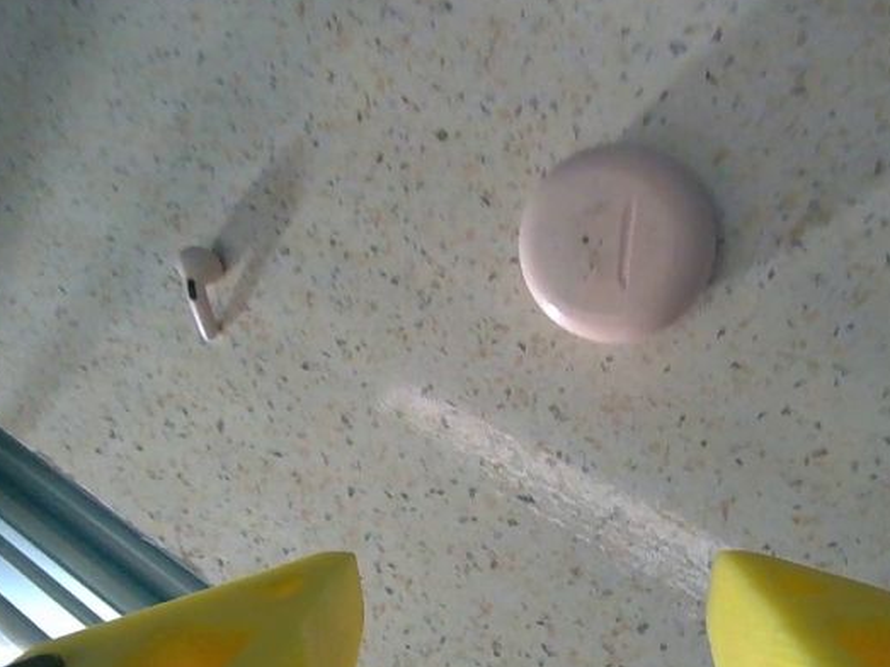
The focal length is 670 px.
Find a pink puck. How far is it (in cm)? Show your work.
Position in the image: (616, 227)
Opposite edges: (519, 244), (715, 244)
Apparent span = 715 − 519 = 196 px
Real span ≈ 4.8 cm
Depth = focal length × real span ÷ apparent span = 670 × 4.8 ÷ 196 = 16.4 cm
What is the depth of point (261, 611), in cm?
7.2
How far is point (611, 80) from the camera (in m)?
0.176
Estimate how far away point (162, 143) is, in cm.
24.5
